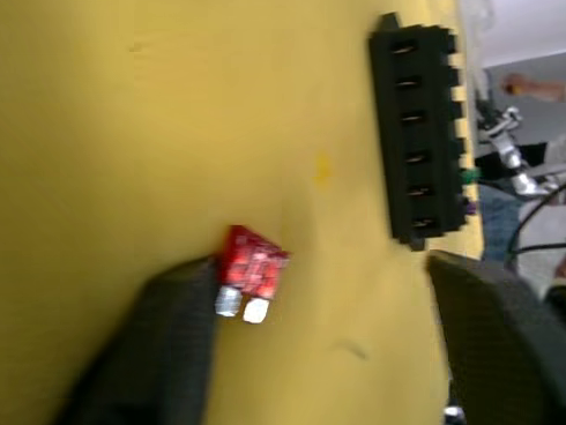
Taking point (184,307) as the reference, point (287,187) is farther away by 5.3 cm.
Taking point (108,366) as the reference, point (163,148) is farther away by 2.4 cm.
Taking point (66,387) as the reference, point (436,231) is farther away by 13.8 cm.
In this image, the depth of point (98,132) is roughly 7.1 cm.
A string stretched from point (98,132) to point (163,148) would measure 1.4 cm.
